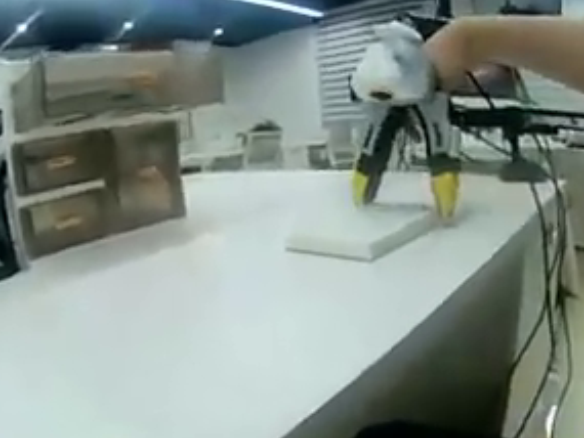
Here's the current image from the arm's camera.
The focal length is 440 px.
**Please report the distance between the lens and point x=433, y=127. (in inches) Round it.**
Estimated at 16 in.

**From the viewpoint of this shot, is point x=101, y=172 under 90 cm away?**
yes

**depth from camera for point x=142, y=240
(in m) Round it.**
Its depth is about 0.48 m.

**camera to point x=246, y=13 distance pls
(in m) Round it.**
I'd say 5.20 m.

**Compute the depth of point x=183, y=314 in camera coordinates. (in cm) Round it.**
Around 26 cm.

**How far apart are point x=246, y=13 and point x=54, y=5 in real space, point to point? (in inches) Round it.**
roughly 97 in

